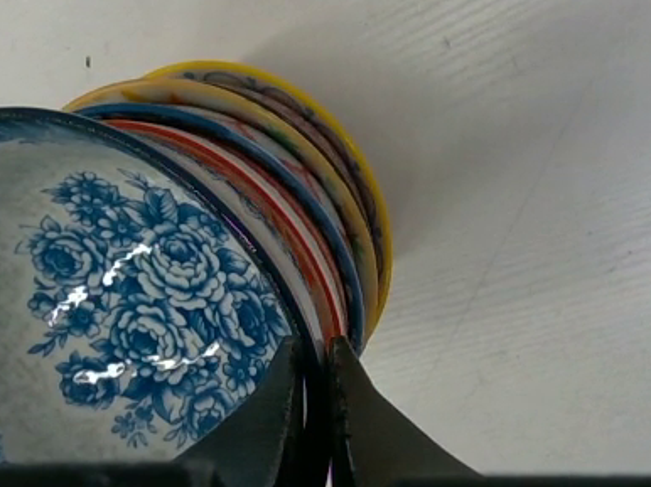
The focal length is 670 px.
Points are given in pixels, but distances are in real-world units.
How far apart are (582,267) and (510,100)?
6.8 centimetres

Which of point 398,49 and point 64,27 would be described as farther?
point 64,27

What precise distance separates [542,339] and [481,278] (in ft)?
0.11

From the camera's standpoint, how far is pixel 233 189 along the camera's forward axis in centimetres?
13.8

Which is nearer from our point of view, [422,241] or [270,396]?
[270,396]

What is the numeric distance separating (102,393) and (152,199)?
65mm

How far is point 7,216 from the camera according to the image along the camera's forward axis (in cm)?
16.5

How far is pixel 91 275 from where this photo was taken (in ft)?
0.59

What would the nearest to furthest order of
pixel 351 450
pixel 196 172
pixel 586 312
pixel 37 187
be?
1. pixel 351 450
2. pixel 196 172
3. pixel 37 187
4. pixel 586 312

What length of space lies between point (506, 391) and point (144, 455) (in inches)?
5.94

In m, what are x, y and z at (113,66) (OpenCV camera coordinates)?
(-0.090, -0.075, 0.282)

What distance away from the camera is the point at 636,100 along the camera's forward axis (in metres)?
0.23

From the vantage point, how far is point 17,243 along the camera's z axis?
6.76 inches

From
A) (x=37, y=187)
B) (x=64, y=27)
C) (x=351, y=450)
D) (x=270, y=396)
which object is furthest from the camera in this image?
(x=64, y=27)

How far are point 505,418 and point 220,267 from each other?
0.528ft

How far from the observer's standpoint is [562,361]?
0.26 meters

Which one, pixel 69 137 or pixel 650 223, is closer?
pixel 69 137

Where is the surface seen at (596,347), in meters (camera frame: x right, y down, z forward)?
(0.105, 0.040, 0.255)

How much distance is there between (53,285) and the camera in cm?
18.2

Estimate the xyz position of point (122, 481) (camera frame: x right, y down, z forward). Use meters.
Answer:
(-0.011, 0.012, 0.034)

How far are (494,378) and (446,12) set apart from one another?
144 millimetres

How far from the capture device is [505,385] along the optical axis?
0.889 ft

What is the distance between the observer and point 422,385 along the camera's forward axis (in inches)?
11.11
